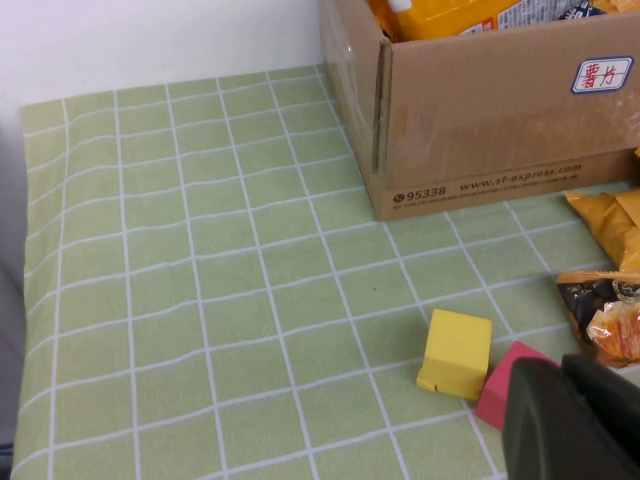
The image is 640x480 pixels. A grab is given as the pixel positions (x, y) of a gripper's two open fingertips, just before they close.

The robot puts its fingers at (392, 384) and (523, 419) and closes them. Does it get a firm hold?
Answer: Yes

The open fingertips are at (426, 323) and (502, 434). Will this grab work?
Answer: Yes

